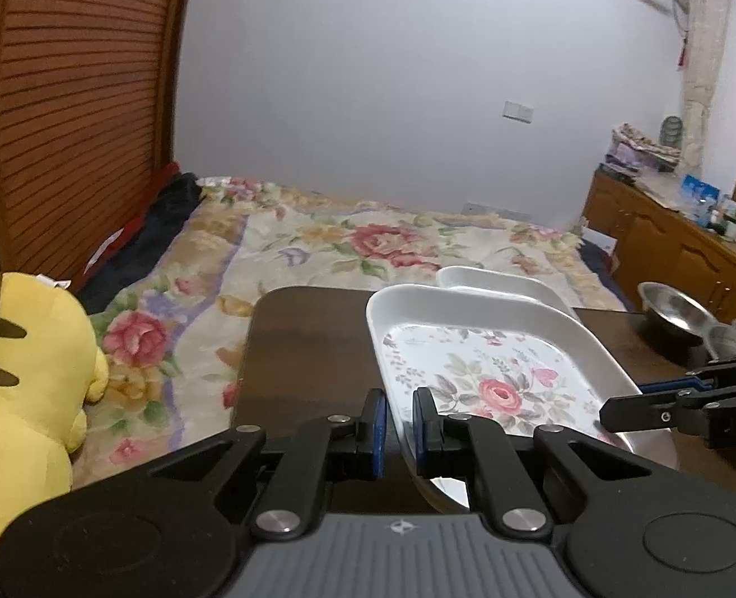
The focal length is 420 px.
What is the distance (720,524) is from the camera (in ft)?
0.139

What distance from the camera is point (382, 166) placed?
81.71 inches

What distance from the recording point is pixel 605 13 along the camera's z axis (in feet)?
5.344

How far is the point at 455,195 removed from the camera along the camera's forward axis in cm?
218.6

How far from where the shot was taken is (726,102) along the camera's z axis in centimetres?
140.9

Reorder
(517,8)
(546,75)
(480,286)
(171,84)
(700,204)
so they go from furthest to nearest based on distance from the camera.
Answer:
(546,75)
(517,8)
(700,204)
(171,84)
(480,286)

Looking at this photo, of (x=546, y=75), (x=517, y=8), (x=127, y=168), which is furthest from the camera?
(x=546, y=75)

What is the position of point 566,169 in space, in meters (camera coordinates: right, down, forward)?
(1.118, -0.750, 2.121)

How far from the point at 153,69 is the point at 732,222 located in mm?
2342

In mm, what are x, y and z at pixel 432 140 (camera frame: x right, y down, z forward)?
(320, -814, 2019)

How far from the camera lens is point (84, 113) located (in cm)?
62.3

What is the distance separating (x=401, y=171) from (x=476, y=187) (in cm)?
42.6

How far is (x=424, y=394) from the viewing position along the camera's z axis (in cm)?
14.2

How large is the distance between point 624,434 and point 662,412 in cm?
3.5

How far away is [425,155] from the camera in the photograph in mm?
2060

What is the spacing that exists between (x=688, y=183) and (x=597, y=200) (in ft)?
1.878

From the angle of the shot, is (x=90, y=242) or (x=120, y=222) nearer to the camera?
(x=90, y=242)

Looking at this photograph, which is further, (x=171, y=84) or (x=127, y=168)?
(x=171, y=84)

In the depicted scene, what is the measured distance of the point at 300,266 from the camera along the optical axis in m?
0.992

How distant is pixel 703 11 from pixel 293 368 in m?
2.620

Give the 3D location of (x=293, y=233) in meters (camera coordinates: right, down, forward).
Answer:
(-0.209, -0.180, 1.144)

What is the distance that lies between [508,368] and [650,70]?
8.586ft

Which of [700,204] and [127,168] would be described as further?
[700,204]
